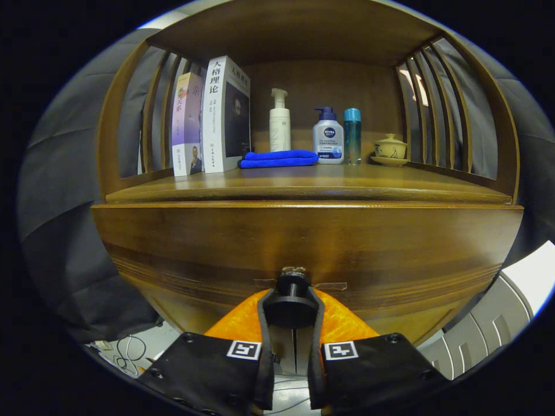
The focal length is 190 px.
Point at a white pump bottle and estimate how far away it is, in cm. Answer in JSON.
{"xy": [280, 123], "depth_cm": 33.1}
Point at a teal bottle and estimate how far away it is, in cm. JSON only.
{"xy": [352, 134], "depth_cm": 33.8}
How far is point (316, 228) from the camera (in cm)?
12.8
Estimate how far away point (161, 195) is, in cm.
14.7
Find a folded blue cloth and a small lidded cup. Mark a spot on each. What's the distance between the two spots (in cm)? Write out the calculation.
Folded blue cloth: pixel (278, 159), depth ≈ 30.5 cm
Small lidded cup: pixel (390, 148), depth ≈ 33.3 cm
Gap in the image plane ≈ 22.6 cm
Depth gap = 33.3 − 30.5 = 2.8 cm
Straight-line distance = √(gap in the image plane² + depth gap²) = √(22.6² + 2.8²) = 22.8 cm
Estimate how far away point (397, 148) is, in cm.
32.8
